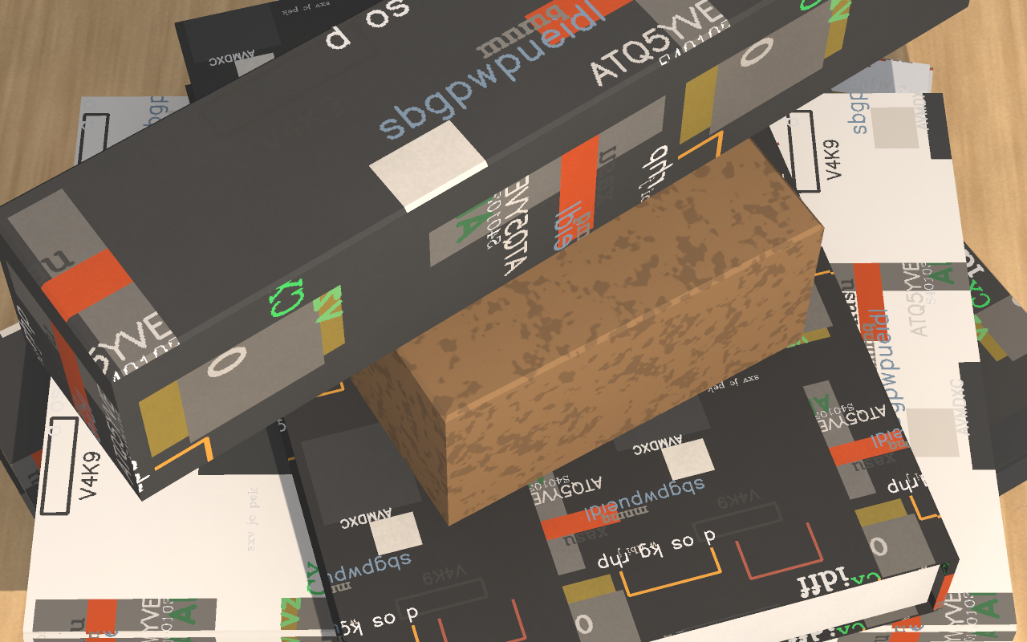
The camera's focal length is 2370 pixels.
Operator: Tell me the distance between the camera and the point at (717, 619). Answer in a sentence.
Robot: The picture puts the point at (717, 619) at a depth of 44.9 centimeters.
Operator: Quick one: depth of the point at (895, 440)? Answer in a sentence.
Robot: The point at (895, 440) appears at a camera distance of 47.1 centimeters.
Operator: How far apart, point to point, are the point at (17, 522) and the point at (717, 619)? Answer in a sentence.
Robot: The actual distance between the point at (17, 522) and the point at (717, 619) is close to 18.1 centimeters.
